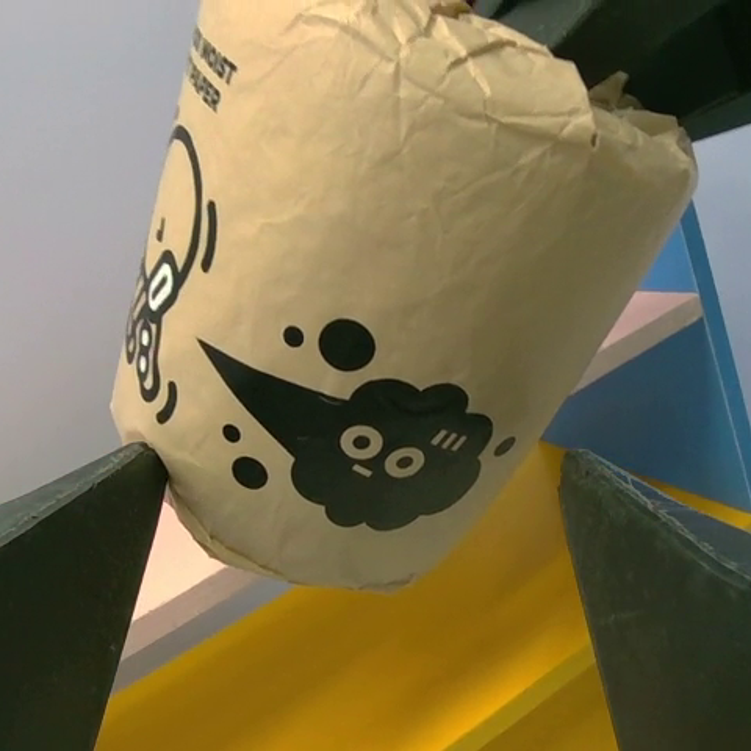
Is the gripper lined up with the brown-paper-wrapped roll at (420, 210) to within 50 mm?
No.
